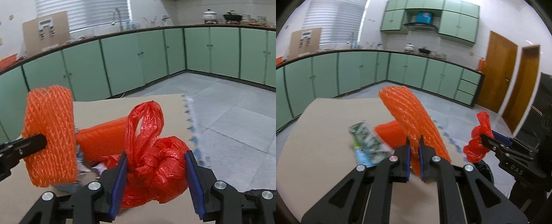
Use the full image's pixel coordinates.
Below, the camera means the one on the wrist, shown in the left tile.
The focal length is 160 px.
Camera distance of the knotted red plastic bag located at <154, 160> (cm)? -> 10.8 centimetres
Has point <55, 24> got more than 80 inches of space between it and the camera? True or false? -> False
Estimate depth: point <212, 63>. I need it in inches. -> 82.4 inches
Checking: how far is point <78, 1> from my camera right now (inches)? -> 69.3 inches
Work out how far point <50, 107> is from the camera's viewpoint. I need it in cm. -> 16.5 centimetres
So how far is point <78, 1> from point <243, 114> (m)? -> 2.427 metres
